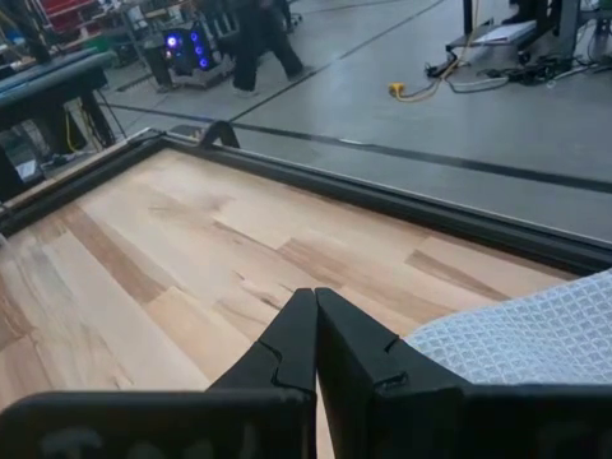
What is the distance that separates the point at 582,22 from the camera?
2.636m

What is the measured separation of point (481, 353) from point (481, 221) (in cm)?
14.2

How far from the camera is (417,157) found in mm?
2257

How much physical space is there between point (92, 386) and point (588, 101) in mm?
2646

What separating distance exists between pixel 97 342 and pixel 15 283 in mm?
215

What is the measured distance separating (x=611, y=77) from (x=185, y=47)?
12.542 feet

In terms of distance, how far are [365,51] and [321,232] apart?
161.63 inches

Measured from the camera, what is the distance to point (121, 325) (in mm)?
376

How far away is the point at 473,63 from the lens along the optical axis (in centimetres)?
313.2

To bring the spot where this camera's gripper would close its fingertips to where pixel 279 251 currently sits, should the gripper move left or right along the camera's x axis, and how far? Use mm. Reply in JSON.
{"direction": "left", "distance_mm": 28}

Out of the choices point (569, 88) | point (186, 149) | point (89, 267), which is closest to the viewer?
point (89, 267)

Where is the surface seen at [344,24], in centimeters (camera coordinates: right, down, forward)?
(45.8, -248.6, 506.1)

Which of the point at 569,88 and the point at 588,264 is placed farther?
the point at 569,88

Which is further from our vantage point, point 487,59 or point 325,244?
point 487,59

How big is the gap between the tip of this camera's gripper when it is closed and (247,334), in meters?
0.236

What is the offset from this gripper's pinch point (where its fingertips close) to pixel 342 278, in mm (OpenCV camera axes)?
(29, 23, 248)

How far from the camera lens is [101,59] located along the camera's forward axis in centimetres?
100.9

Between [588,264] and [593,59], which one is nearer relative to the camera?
[588,264]

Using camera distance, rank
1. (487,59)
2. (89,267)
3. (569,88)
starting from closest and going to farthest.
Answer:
(89,267)
(569,88)
(487,59)

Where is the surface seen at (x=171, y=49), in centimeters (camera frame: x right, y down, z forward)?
(-153.0, -204.5, 455.1)

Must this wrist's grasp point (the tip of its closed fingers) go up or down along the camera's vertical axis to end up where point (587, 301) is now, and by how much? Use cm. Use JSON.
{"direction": "down", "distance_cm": 2.6}

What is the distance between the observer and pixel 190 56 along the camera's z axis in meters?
4.467

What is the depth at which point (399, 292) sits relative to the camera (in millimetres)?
331

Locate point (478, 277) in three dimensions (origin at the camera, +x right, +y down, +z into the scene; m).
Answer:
(0.129, 0.036, 0.324)

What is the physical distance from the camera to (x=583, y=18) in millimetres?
2609

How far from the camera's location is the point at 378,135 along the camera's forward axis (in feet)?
8.519

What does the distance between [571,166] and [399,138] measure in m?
0.912
